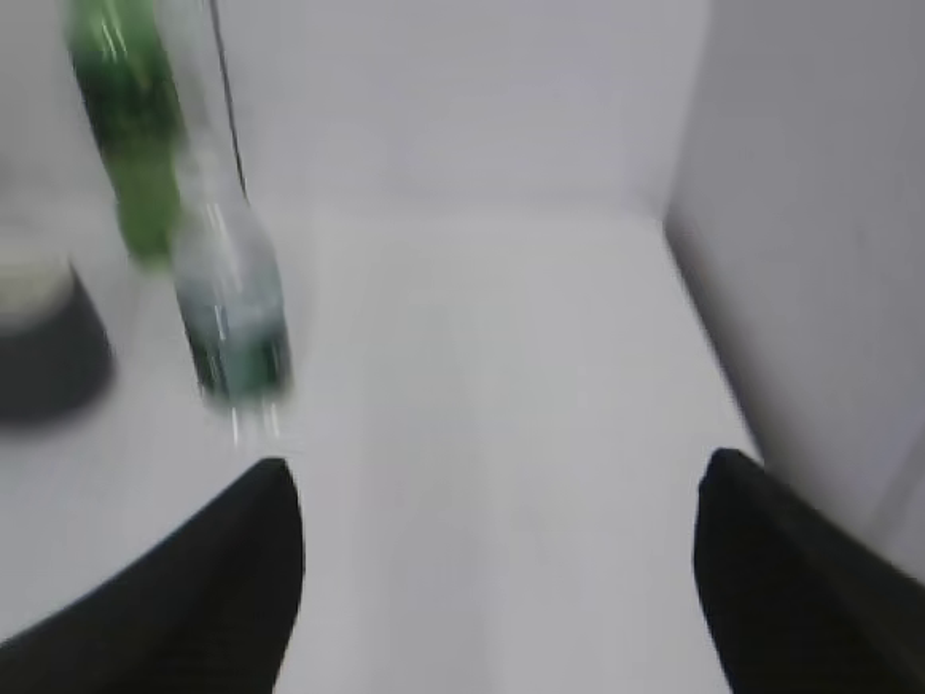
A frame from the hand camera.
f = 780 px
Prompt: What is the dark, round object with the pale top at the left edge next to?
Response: It is next to the bottle-shaped objects on the white surface.

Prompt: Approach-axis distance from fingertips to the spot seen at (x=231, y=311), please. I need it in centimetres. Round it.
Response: 32

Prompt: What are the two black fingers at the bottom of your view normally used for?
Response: Gripping and holding objects.

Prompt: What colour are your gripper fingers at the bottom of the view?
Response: My gripper fingers are black.

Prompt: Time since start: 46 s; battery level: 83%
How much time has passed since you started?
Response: 46 seconds have passed since I started.

